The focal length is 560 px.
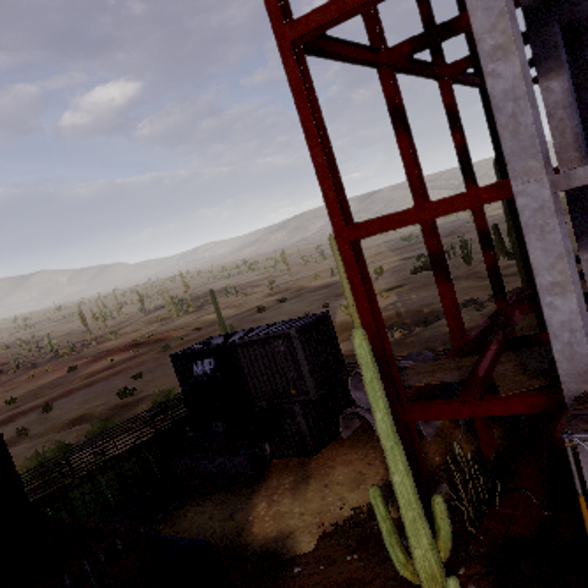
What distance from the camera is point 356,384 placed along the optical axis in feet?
68.0

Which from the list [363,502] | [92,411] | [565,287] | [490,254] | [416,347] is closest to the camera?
[565,287]

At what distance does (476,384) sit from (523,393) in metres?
1.03

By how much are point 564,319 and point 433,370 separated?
4.76 meters

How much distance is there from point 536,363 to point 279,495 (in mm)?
9986

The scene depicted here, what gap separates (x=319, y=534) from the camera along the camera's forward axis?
15.7 metres

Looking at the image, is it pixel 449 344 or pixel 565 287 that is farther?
pixel 449 344

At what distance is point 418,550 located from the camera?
30.1 feet

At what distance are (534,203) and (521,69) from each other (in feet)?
7.03

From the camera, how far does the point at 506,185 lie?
9.26 meters

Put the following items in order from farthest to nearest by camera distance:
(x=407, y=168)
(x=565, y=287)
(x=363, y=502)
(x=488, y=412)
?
1. (x=363, y=502)
2. (x=407, y=168)
3. (x=488, y=412)
4. (x=565, y=287)

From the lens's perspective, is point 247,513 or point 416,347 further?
point 416,347

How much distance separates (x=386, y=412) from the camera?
9.04 meters

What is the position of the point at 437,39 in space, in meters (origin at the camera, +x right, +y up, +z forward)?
(3.51, 6.12, 13.29)

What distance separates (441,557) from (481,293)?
51.4m

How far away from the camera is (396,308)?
2501 inches

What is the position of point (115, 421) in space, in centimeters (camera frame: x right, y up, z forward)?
(-1293, -968, 4542)

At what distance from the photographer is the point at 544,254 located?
9026mm

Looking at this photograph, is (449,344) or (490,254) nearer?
(490,254)

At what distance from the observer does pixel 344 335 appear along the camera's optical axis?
5903 cm

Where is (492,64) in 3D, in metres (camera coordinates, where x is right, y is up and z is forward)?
(3.26, 3.75, 8.85)

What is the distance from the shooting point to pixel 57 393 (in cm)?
7722

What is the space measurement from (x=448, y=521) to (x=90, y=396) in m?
63.8
